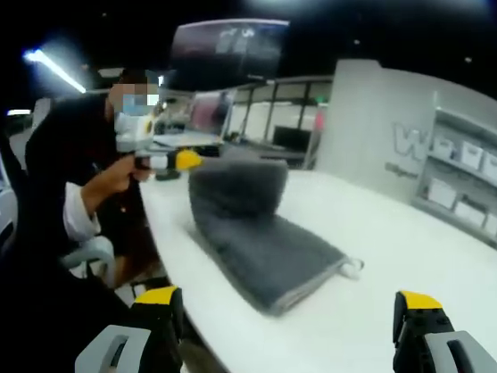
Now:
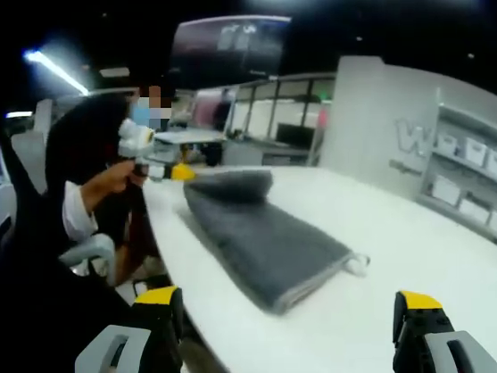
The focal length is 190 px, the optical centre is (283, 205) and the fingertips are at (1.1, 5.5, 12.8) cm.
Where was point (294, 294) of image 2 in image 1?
[292, 296]
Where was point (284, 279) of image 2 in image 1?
[282, 282]
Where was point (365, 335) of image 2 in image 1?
[360, 337]
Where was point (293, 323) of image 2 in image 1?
[290, 325]
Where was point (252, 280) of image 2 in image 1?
[251, 283]
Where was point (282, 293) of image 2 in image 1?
[280, 295]
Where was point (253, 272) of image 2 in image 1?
[252, 276]
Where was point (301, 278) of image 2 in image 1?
[298, 282]
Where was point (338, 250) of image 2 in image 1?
[333, 254]
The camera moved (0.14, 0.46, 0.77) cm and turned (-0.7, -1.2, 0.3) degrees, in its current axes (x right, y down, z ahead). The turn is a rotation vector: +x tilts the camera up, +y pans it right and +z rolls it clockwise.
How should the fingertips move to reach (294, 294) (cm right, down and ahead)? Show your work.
In image 1: (292, 296)
Lens distortion: small
With the camera's turn undone = (292, 296) rotated by (0.7, 1.2, -0.3) degrees = (296, 293)
Disparity in x = 296 - 294 = 2 px, too small to triangulate
Depth by eye ≈ 19.3 cm
Right of the camera ≈ 1.3 cm
Down from the camera ≈ 9.8 cm
From the fingertips = (right, down, depth) - fingertips = (1.3, 9.8, 19.3) - (1.1, 5.5, 12.8) = (0.2, 4.3, 6.5) cm
Between the fingers? no
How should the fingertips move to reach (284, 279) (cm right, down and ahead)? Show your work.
In image 1: (282, 282)
Lens distortion: small
With the camera's turn undone = (282, 282) rotated by (0.7, 1.2, -0.3) degrees = (286, 279)
Disparity in x = 286 - 284 = 2 px, too small to triangulate
Depth by eye ≈ 20.7 cm
Right of the camera ≈ 0.1 cm
Down from the camera ≈ 8.6 cm
From the fingertips = (right, down, depth) - fingertips = (0.1, 8.6, 20.7) - (1.1, 5.5, 12.8) = (-1.0, 3.1, 7.9) cm
Between the fingers? no
